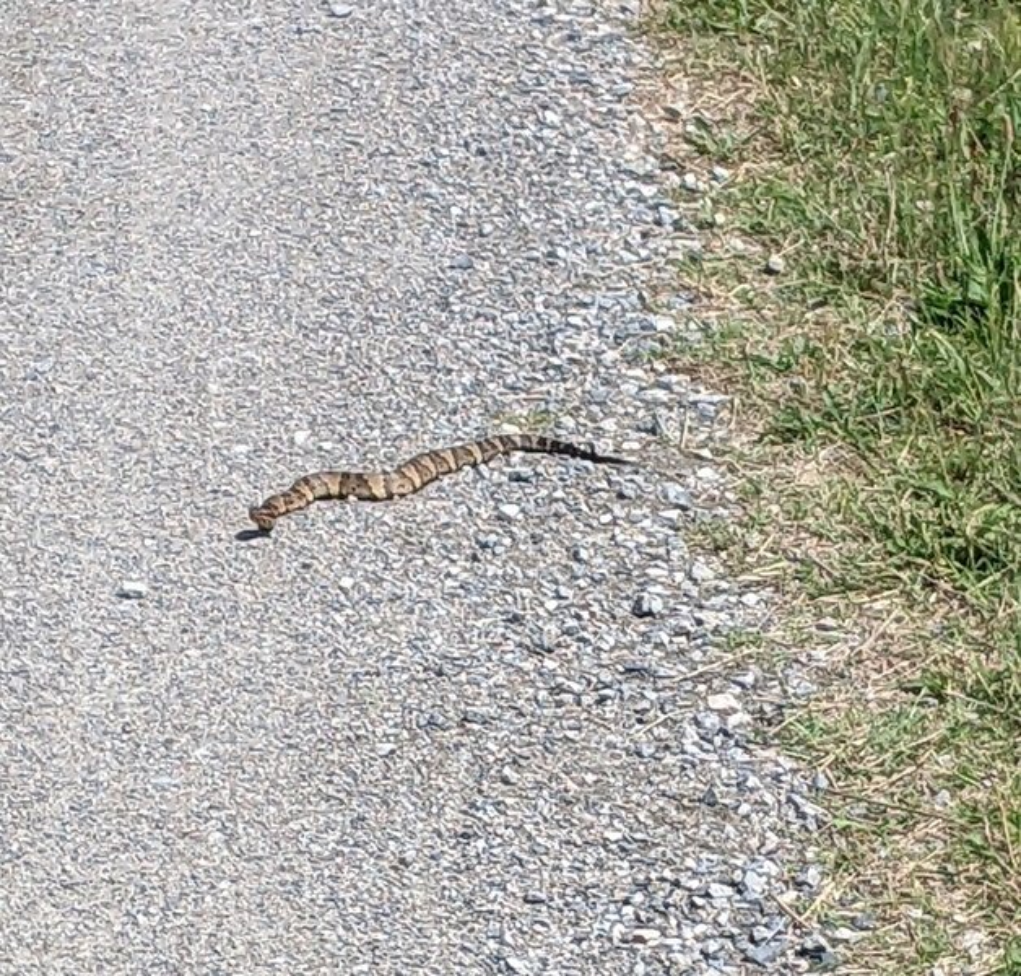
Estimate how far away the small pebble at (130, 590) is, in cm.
649.2
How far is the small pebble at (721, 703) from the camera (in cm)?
593.0
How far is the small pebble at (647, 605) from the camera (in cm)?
627.3
